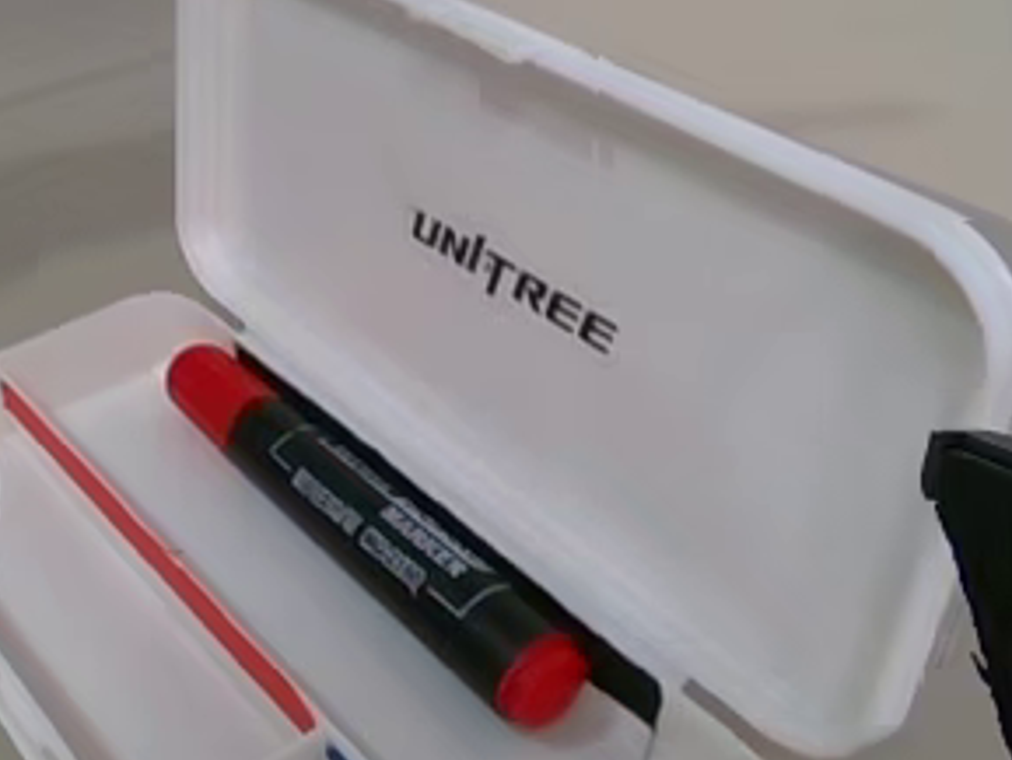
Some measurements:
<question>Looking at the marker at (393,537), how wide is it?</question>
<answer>Around 2.0 centimetres</answer>
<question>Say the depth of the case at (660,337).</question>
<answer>Around 22.2 centimetres</answer>
